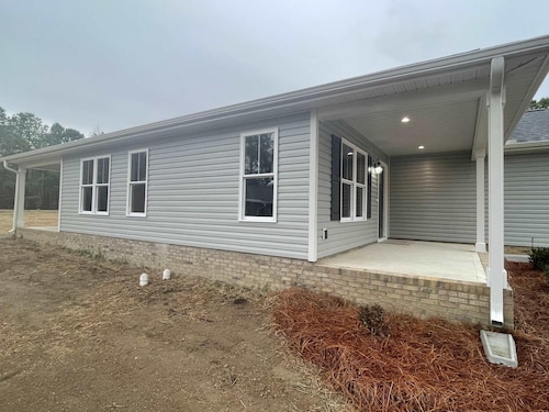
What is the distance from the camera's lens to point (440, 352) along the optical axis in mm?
2730

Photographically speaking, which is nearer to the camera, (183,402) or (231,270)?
(183,402)

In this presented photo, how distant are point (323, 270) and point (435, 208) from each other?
5105 millimetres

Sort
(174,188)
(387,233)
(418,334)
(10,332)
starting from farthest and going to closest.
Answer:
(387,233) → (174,188) → (10,332) → (418,334)

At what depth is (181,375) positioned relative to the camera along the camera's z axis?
2726 mm

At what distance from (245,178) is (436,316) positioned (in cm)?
362

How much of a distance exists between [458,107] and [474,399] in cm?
398

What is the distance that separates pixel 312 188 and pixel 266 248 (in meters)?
1.33

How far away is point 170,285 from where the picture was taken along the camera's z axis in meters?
5.68

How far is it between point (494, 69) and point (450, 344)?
285cm

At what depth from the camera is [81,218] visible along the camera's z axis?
8.94 metres

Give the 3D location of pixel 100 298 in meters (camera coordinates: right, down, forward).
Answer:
(-2.88, 1.54, 5.07)

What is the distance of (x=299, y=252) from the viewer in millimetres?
4547

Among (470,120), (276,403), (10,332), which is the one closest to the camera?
(276,403)

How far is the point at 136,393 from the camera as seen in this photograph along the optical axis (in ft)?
8.07

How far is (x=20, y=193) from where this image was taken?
11.8 meters

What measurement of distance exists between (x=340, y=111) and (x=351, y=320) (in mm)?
2902

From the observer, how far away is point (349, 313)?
11.8 feet

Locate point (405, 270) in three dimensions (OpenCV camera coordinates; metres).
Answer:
(1.85, 0.91, 3.94)

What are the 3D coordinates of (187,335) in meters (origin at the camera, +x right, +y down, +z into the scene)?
(-1.04, 1.57, 3.59)

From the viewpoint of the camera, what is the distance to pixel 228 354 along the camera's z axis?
10.2 feet

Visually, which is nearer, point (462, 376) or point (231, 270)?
point (462, 376)

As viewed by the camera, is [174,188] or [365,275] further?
[174,188]
